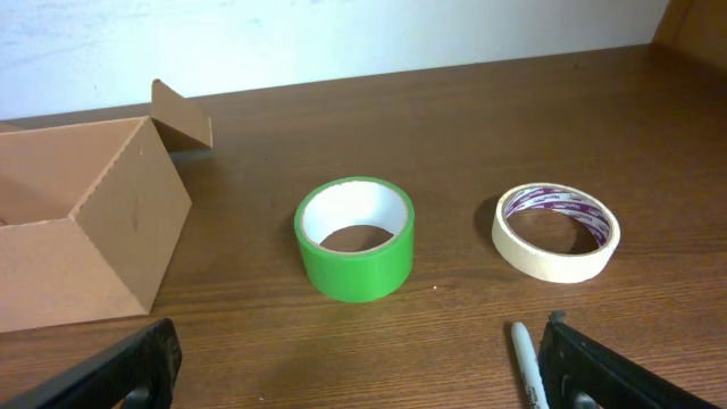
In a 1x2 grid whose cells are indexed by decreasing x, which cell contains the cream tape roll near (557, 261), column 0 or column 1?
column 0
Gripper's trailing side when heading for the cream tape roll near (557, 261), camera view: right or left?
left
